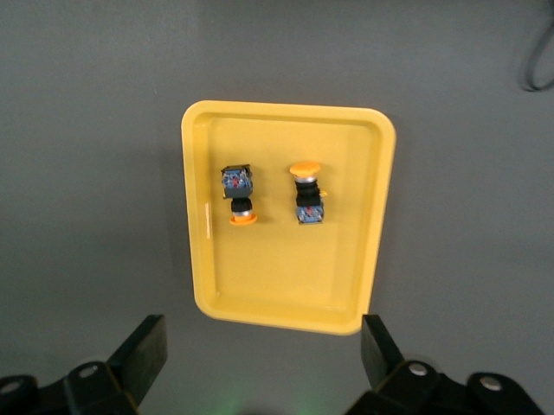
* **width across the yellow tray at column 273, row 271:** 10.5 in
